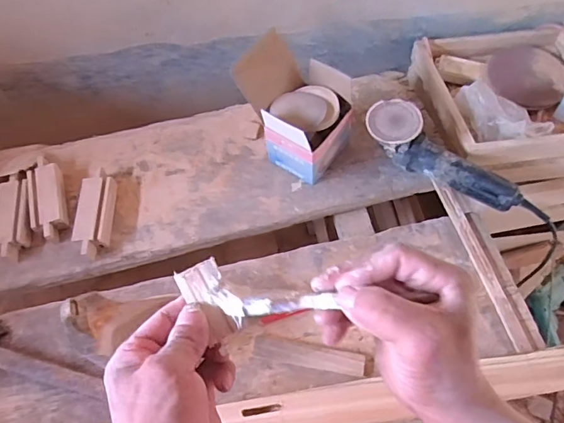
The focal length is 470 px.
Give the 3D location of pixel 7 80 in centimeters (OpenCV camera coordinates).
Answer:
(-68.9, -32.7, 117.1)

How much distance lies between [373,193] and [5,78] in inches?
37.54

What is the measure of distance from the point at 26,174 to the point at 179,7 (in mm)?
452

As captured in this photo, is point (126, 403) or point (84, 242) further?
point (84, 242)

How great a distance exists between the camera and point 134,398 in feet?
0.90

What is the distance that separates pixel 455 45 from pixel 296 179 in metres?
0.51

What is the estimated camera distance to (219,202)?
88.6 centimetres

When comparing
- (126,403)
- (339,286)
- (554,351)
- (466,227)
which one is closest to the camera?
(126,403)

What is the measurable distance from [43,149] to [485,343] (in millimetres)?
913

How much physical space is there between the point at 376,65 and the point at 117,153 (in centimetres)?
64.1

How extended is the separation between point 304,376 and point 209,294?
1.448 feet

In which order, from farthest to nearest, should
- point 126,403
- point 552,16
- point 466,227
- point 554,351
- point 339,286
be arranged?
point 552,16 > point 466,227 > point 554,351 > point 339,286 > point 126,403

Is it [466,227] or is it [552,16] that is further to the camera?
[552,16]

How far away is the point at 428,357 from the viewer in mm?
271

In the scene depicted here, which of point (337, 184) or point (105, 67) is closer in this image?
point (337, 184)

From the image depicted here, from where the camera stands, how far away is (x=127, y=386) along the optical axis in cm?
28.1

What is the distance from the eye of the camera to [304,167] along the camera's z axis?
85.2cm

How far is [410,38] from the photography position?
1.08 m

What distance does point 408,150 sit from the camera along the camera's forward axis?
0.84 meters

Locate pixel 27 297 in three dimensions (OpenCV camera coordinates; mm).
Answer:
(-803, 271, 1473)

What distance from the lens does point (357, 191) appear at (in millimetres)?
877

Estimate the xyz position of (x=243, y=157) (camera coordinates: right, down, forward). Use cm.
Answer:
(-7.7, -10.9, 93.4)

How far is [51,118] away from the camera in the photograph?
128.5 cm
